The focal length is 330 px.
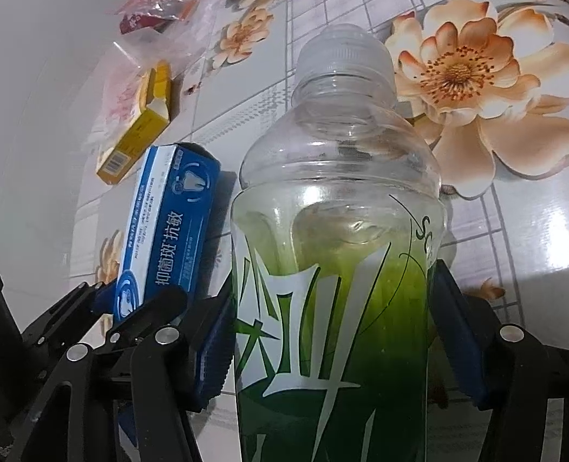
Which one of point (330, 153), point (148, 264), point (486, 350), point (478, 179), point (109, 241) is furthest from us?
point (109, 241)

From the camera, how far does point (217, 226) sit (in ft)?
0.71

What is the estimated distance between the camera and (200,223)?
0.20 meters

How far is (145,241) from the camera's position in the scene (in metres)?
0.18

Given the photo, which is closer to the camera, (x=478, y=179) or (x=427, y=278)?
(x=427, y=278)

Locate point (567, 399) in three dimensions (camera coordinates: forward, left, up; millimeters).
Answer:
(55, -70, -49)

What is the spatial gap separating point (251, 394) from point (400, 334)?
4.6 centimetres

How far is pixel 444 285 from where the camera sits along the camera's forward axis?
0.09 metres

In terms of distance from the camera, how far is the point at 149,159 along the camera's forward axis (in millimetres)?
198

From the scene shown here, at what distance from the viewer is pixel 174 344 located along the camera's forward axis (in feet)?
0.27

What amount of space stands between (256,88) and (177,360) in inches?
7.77

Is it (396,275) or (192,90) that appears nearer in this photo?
(396,275)

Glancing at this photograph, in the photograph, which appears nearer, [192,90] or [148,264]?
[148,264]

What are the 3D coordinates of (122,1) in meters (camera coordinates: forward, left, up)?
(0.551, 0.392, 0.482)

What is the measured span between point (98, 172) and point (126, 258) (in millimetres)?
200

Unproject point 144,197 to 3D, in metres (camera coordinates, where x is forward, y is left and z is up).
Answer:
(0.192, 0.086, 0.018)

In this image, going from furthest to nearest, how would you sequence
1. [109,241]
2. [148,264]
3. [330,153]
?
[109,241], [148,264], [330,153]

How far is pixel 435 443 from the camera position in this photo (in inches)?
4.18

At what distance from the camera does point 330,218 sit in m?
0.09

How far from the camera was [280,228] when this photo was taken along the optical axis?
0.301 ft

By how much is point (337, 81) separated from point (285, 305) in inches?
3.07

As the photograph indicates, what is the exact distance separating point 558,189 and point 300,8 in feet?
0.74

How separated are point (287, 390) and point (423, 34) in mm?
174
